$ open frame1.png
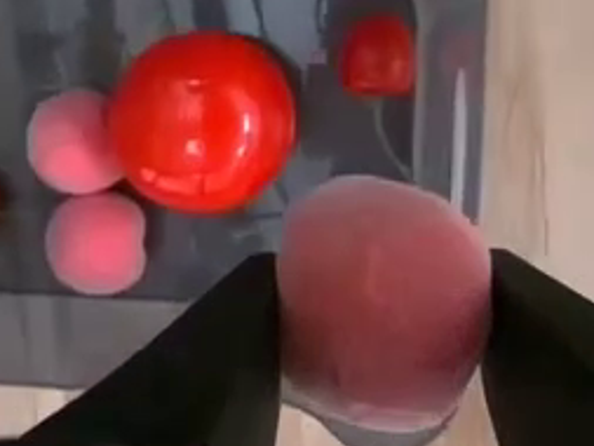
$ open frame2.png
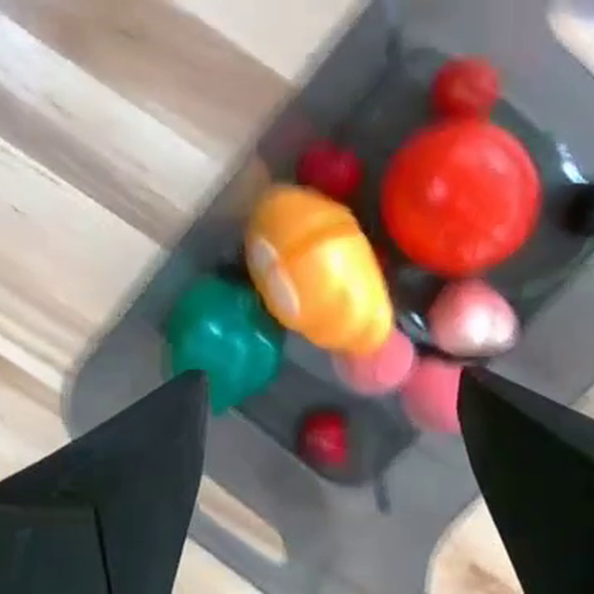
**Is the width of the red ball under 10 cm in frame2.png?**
yes

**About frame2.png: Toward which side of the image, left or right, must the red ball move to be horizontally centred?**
left

